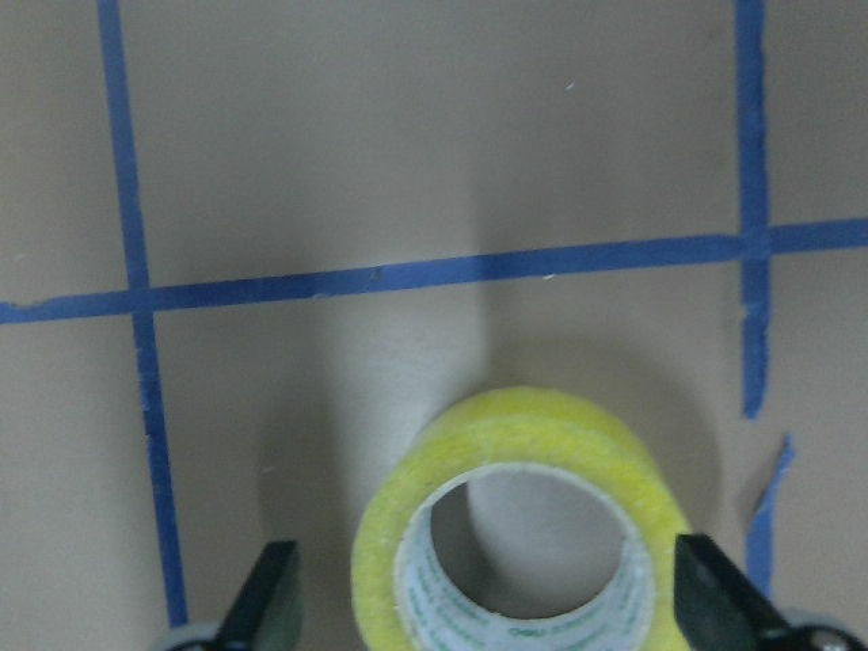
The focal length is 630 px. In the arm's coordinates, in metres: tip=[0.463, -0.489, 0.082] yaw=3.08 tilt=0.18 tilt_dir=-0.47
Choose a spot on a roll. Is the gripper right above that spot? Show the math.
Roll: at (522, 427)
Where the gripper would land: (504, 469)
Offset right in the image ≈ 0.009 m
Offset up in the image ≈ 0.026 m
Image right, in the arm's axes = (cos(yaw), sin(yaw)) = (cos(3.08), sin(3.08)) = (-0.998, 0.062)
Image up, in the arm's axes = (-sin(yaw), cos(yaw)) = (-0.062, -0.998)
Move = offset right × image right + offset up × image up = 0.009 × (-0.998, 0.062) + 0.026 × (-0.062, -0.998) = (-0.011, -0.025) m
Goal = tip + move = (0.463, -0.489) + (-0.011, -0.025) = (0.452, -0.514) m
Distance to move = √((-0.011)² + (-0.025)²) = 0.027 m
Lined up (within 0.02 m)? 0.027 ≥ 0.02, so no
